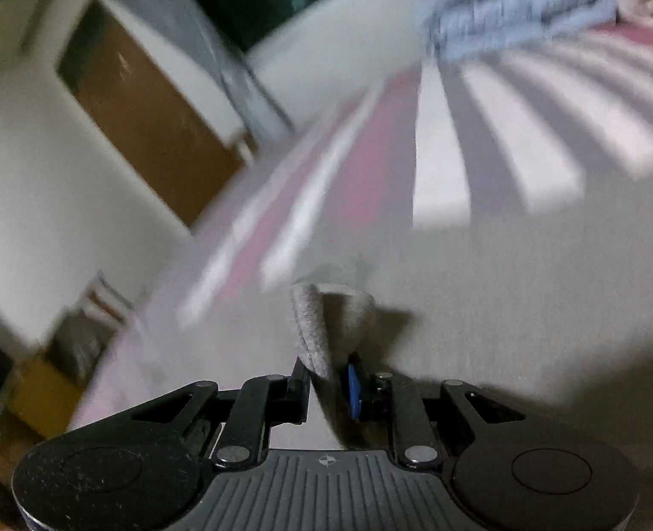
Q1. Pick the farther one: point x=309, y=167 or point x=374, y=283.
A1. point x=309, y=167

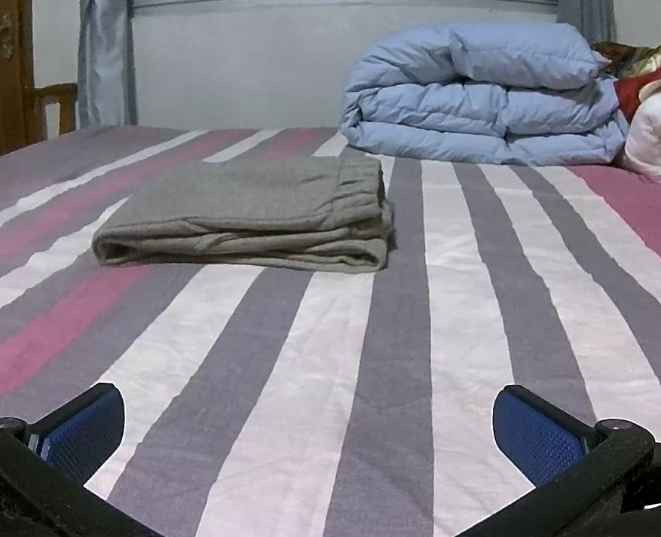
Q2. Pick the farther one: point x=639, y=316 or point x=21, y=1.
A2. point x=21, y=1

